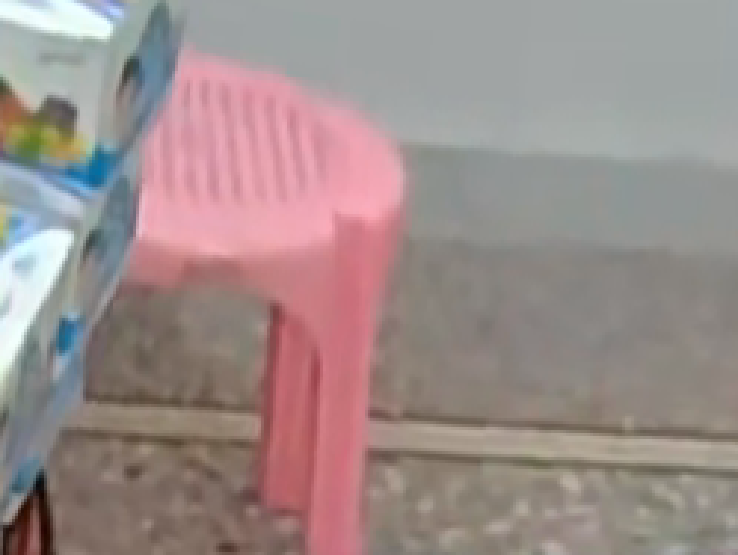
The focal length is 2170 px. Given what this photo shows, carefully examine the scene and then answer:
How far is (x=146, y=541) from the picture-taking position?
6.856 ft

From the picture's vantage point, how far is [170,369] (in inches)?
92.88

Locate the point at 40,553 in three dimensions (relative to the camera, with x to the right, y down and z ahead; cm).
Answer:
(-12.9, 10.9, 84.7)

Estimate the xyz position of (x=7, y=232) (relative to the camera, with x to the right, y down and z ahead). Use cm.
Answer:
(-12.8, -1.6, 76.4)

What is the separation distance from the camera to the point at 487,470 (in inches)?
90.84

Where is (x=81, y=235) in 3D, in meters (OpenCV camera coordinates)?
(-0.105, -0.016, 0.795)

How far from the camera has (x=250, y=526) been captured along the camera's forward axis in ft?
6.944

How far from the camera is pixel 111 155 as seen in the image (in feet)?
2.571

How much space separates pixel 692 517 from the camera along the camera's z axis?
7.535 feet

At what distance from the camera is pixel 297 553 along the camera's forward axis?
206.9 centimetres

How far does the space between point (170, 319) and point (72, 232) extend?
154.8 cm

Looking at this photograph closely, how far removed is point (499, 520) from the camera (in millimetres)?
2193

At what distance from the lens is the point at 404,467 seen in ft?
7.611
